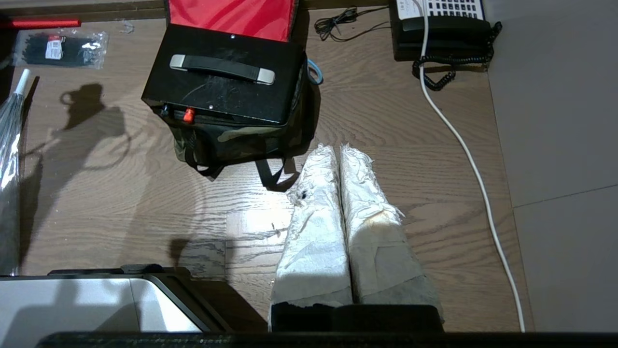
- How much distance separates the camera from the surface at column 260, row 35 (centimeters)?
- Estimated at 66.4 cm.
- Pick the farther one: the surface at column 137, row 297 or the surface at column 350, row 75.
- The surface at column 350, row 75 is farther.
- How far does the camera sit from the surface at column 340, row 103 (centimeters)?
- It's roughly 70.5 cm from the lens.
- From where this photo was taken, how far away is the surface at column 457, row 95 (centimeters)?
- Estimated at 69.6 cm.
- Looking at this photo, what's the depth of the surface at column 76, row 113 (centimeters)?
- Somewhere near 72.4 cm.
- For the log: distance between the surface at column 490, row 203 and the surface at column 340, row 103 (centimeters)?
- My estimate is 38.3 cm.
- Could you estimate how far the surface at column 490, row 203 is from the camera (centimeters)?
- Around 64.1 cm.
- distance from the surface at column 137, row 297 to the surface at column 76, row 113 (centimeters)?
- roughly 56.6 cm
